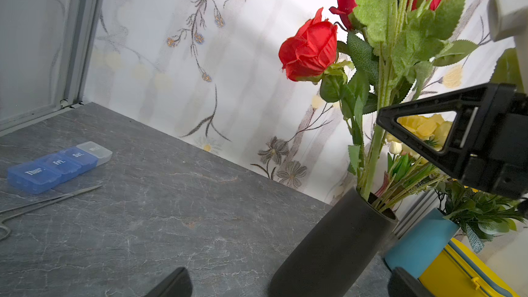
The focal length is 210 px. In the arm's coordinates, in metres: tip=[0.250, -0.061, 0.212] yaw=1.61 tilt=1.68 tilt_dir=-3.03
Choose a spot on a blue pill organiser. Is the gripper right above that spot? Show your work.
Blue pill organiser: at (55, 168)
Spot straight below the gripper: below the picture
Error right in the picture ≈ -0.250 m
Error up in the picture ≈ 0.179 m
Picture right, in the arm's axes = (cos(yaw), sin(yaw)) = (cos(1.61), sin(1.61)) = (-0.039, 0.999)
Picture up, in the arm's axes = (-sin(yaw), cos(yaw)) = (-0.999, -0.039)
Move = error right × picture right + error up × picture up = -0.250 × (-0.039, 0.999) + 0.179 × (-0.999, -0.039) = (-0.169, -0.257) m
Goal = tip + move = (0.250, -0.061) + (-0.169, -0.257) = (0.081, -0.318) m
Length of the move = √((-0.169)² + (-0.257)²) = 0.308 m
Lined up (within 0.02 m)? 0.308 ≥ 0.02, so no
